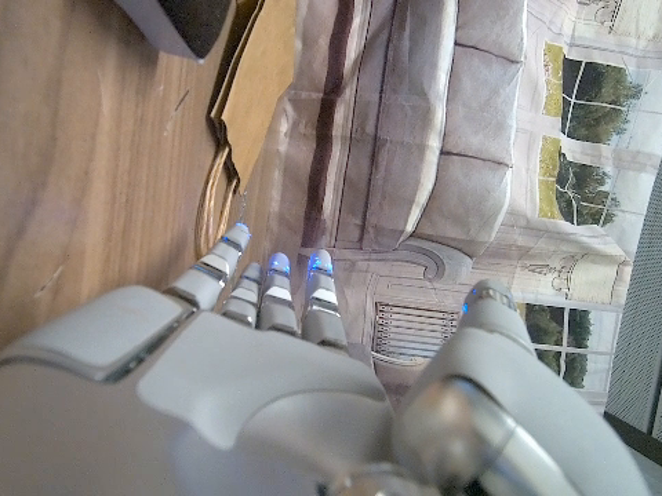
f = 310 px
Please report the distance between the lens and point (406, 171). (in millimeters) -> 576
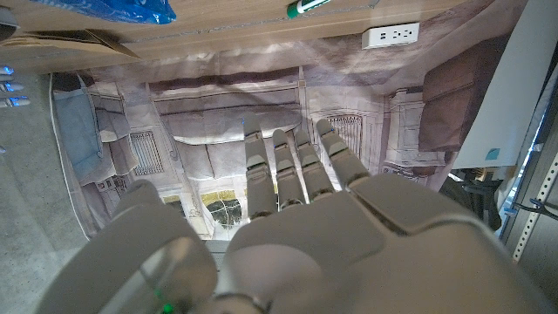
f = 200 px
Please report the distance between the lens and point (319, 36). (in millimeters) -> 616
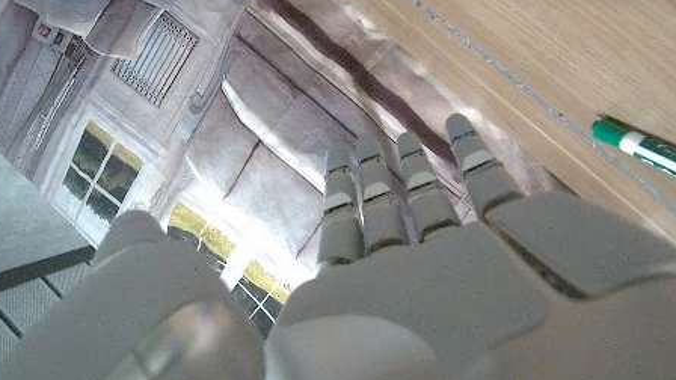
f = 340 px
Please report the distance between the lens and point (35, 118). (in millimeters) -> 892
